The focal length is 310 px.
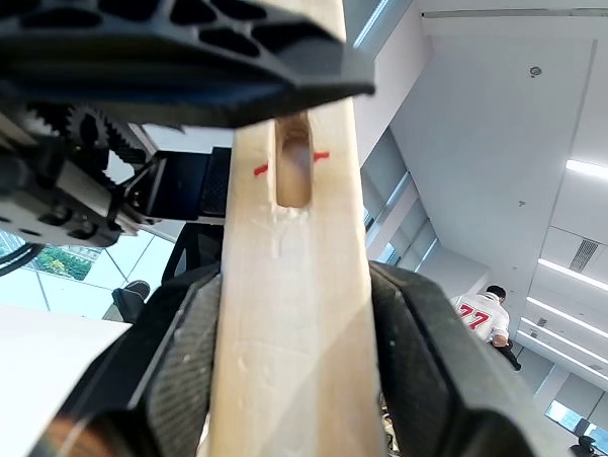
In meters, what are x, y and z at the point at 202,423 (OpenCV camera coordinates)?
(-0.024, 0.046, 0.069)

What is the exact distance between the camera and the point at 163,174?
13.8 cm

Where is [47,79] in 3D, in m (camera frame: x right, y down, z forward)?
(-0.054, -0.031, 0.065)

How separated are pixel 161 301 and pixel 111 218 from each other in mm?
75

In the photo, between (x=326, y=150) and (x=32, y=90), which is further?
(x=326, y=150)

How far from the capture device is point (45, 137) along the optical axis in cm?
9.1

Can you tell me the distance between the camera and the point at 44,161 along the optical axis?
0.090 metres

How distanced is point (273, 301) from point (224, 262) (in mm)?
18

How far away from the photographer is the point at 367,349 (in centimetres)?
7.1

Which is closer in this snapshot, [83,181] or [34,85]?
[34,85]

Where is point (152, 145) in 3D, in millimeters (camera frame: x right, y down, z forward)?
(-69, -38, 142)

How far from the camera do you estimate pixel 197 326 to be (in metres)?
0.067

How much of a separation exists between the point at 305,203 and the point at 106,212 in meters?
0.082

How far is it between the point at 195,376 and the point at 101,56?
6.8 centimetres

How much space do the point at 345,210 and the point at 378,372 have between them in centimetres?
4.3

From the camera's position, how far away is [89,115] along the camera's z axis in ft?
0.357

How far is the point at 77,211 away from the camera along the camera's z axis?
4.15 inches

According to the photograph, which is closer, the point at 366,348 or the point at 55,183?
the point at 366,348

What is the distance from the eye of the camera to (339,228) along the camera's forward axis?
0.278ft

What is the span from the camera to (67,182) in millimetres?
99
